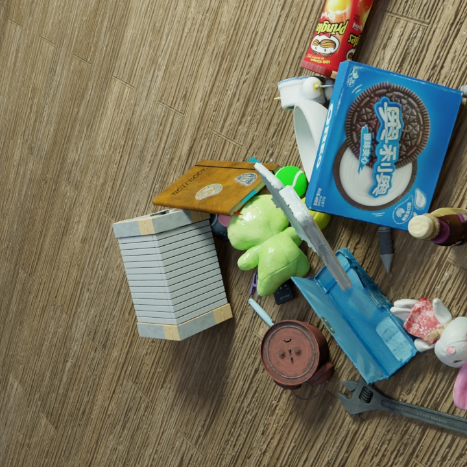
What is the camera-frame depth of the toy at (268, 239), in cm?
112.6
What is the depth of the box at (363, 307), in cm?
102.4
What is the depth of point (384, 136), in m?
0.921
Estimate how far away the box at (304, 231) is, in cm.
98.4
